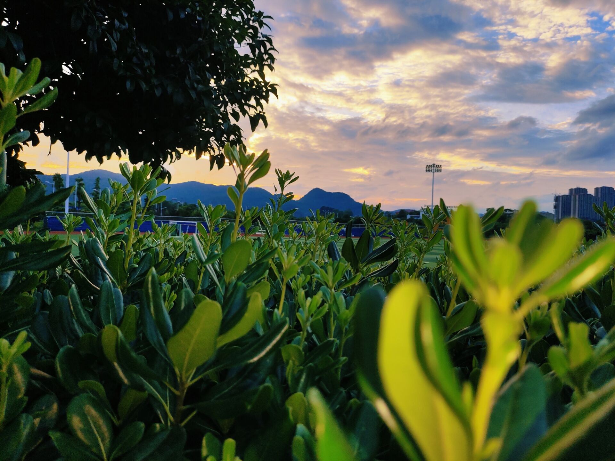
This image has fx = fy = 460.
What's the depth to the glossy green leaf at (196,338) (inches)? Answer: Maybe 12.8in.
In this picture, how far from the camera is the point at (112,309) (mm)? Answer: The camera is 349mm from the point at (112,309).
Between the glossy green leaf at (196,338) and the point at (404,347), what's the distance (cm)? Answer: roughly 14.6cm
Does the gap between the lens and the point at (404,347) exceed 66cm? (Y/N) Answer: N
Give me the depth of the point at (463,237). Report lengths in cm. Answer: Maybe 31.3cm.
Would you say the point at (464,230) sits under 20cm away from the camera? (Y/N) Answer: N
